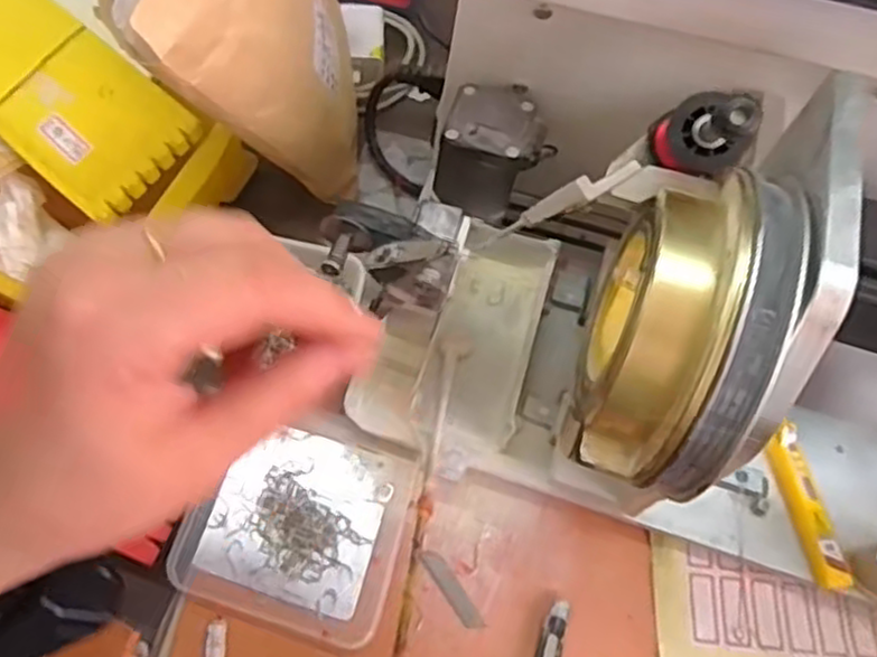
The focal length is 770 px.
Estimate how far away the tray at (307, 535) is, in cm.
39.7
